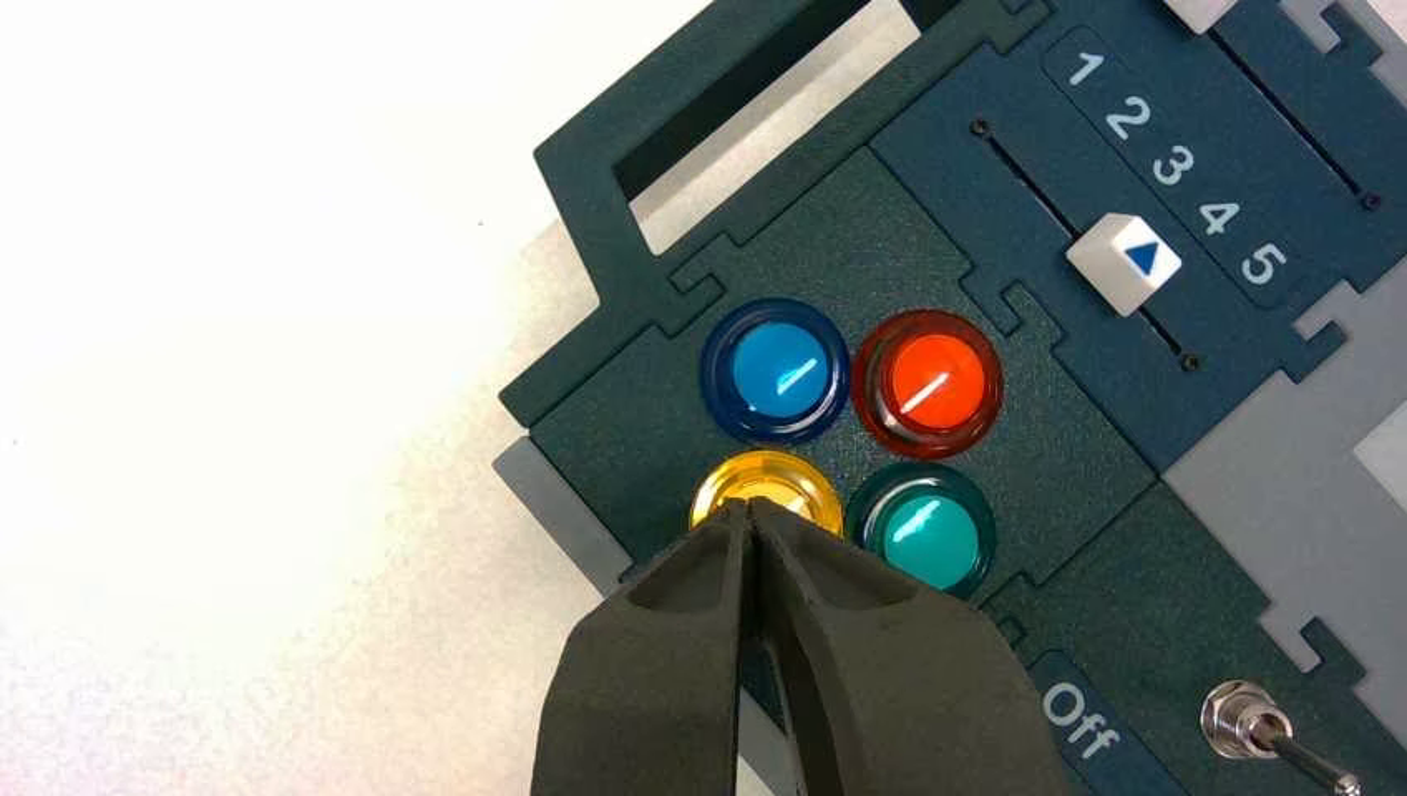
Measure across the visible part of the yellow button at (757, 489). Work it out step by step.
Actual size: about 2.9 cm
Edge pixels: (700, 486), (836, 495)
Size in pixels = sqrt((836 - 700)^2 + (495 - 486)^2) = 136 px
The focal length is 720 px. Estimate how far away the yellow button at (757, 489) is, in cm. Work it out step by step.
Depth = focal length * actual size / size in pixels = 720 * 2.9 / 136 = 15.4 cm
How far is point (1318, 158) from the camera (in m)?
0.162
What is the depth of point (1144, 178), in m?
0.161
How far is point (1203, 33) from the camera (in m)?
0.162
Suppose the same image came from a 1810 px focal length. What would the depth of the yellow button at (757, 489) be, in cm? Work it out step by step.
Depth = focal length * actual size / size in pixels = 1810 * 2.9 / 136 = 38.6 cm
